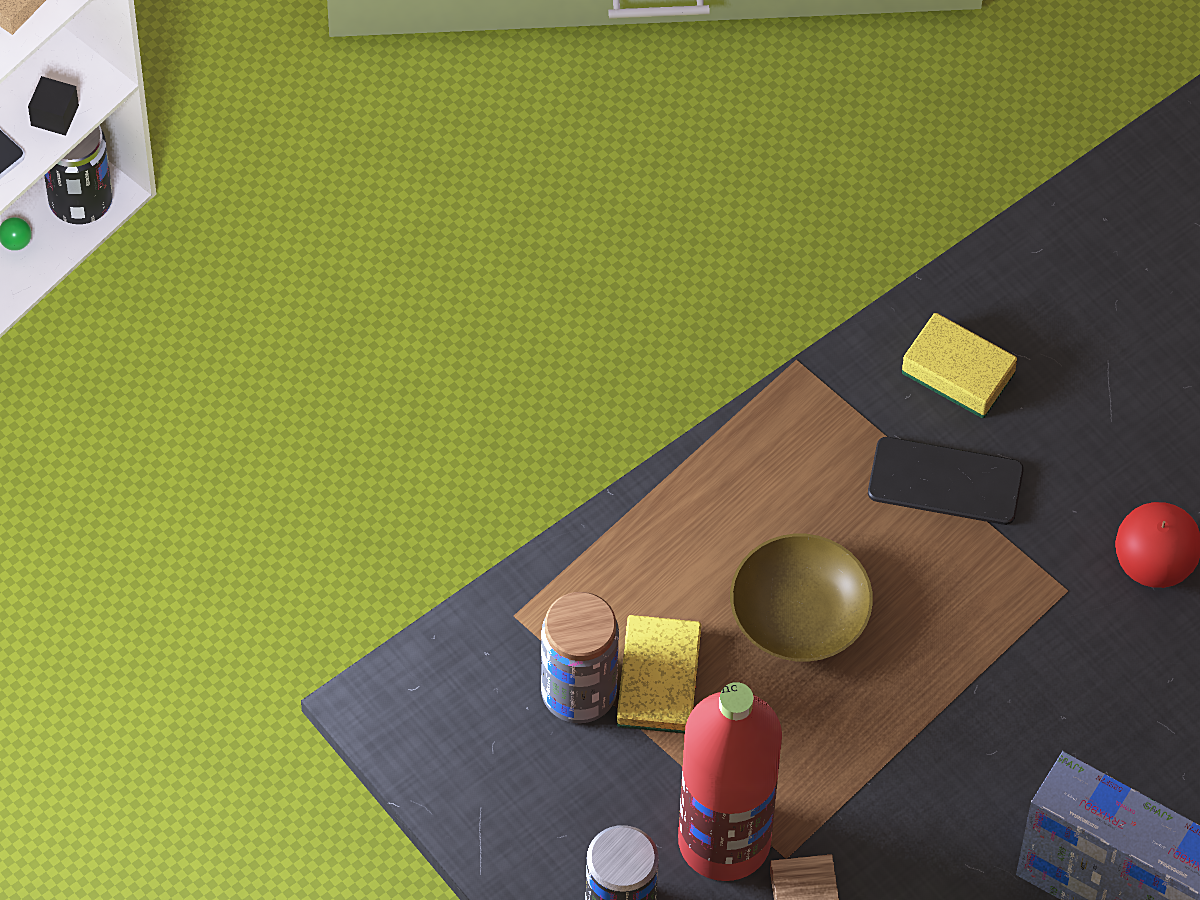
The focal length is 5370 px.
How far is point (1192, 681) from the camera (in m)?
5.144
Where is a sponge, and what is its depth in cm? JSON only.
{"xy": [658, 673], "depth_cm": 511.2}
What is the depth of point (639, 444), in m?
6.273
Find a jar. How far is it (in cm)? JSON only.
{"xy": [579, 657], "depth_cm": 498.5}
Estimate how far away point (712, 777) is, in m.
4.842
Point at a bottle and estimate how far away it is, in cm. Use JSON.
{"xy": [729, 783], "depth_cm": 484.3}
